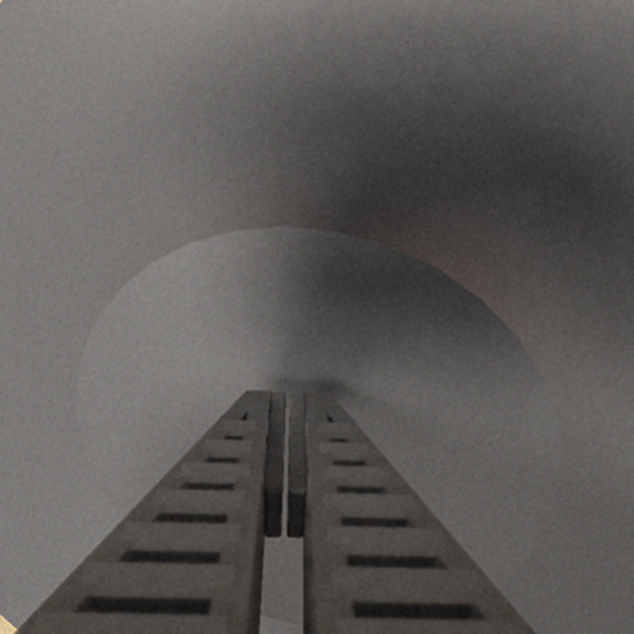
> Which way must you shift to be aligned with the surface at <48, 456>: left or right?
(A) right
(B) left
B
> How far does the arm still need to advance before the fingertips are even with the surface at <388, 330>? I need it in cm.
0.6 centimeters
> Looking at the wrist camera feed, what's the up/down separation between the surface at <388, 330> and the gripper's pointing line? I need it in cm.
1.3 centimeters up
